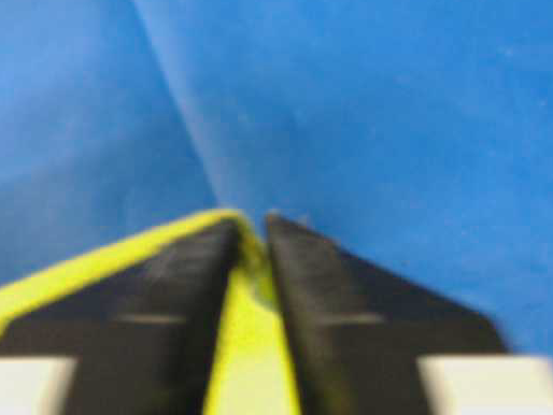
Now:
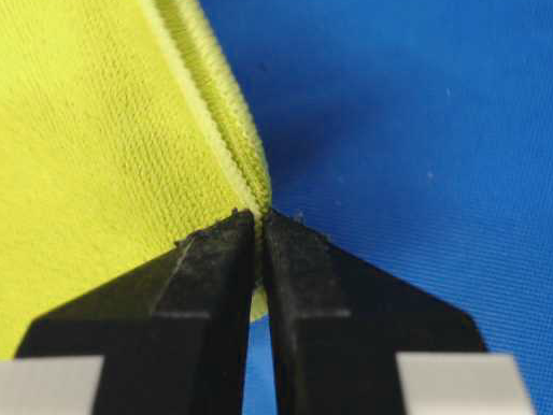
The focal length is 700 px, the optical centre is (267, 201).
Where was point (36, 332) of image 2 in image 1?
on the gripper
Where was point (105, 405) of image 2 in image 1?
on the gripper
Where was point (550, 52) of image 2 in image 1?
out of view
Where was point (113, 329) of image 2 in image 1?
on the gripper
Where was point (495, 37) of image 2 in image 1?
out of view
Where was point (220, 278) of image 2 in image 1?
on the gripper
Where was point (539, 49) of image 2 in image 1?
out of view
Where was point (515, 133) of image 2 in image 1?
out of view
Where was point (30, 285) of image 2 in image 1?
out of view
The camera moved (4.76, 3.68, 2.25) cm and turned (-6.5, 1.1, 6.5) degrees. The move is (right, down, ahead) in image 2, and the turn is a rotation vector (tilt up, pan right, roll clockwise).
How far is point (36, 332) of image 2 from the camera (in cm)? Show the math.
Match in image 1: it moves with the camera, so can't triangulate
Estimated depth ~ 8.2 cm
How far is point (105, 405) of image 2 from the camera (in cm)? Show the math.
Match in image 1: it moves with the camera, so can't triangulate
Estimated depth ~ 7.7 cm
